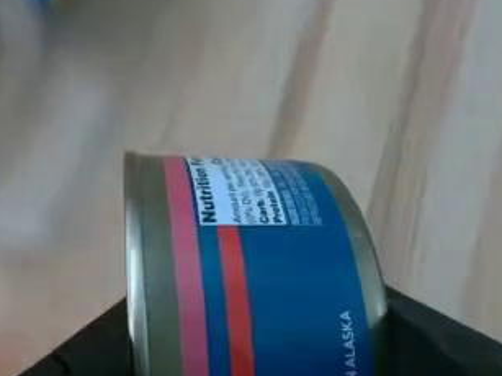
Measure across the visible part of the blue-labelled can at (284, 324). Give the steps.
True size ≈ 3.9 cm
Edge pixels: (130, 328), (380, 323)
Size in the image = sqrt((380 - 130)^2 + (328 - 323)^2) = 250 px
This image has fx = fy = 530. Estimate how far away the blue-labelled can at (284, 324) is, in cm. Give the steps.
Distance from the camera = focal length * true size / size in the image = 530 * 3.9 / 250 = 8.3 cm
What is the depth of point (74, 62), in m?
0.233
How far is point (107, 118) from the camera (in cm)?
23.0
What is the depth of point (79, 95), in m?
0.231
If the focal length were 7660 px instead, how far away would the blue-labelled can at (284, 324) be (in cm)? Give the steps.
Distance from the camera = focal length * true size / size in the image = 7660 * 3.9 / 250 = 119.5 cm
